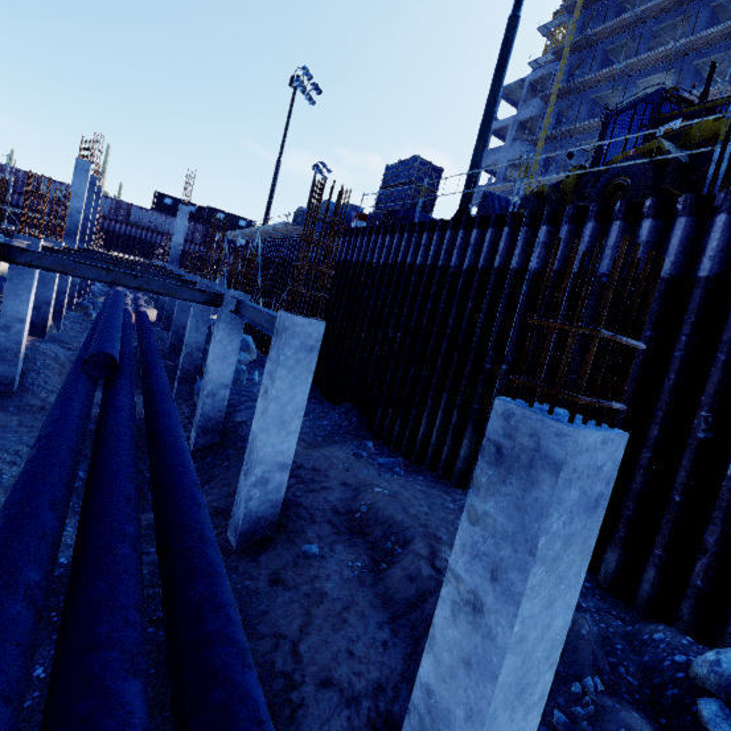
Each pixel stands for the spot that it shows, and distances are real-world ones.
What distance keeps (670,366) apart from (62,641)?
298 inches

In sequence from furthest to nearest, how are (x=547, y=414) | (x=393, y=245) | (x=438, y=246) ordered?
(x=393, y=245) → (x=438, y=246) → (x=547, y=414)

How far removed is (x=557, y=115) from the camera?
3760cm

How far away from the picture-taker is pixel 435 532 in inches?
274

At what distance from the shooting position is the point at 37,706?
4839 millimetres

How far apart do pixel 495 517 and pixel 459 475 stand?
21.9ft

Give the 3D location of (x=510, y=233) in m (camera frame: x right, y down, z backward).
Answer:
(3.15, -2.86, -8.88)

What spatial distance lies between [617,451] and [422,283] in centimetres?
910

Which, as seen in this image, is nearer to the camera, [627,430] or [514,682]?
[514,682]

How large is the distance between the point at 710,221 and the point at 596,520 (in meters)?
5.50

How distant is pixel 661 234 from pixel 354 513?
22.7 ft

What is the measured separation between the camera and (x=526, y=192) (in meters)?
36.2

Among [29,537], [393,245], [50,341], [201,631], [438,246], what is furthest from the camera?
[50,341]

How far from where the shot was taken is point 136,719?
3.20m

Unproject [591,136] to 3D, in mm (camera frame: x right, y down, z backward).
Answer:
(19099, -19309, -34092)

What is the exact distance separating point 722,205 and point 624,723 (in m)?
6.30

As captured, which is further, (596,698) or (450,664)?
(596,698)

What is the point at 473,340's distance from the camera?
930 cm

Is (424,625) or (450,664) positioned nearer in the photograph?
(450,664)

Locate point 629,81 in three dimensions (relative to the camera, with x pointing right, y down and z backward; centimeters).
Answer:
(2101, -2258, -3179)

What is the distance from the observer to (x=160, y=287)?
10.4 m

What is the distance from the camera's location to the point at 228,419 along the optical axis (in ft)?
43.2

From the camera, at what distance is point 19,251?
29.9 ft
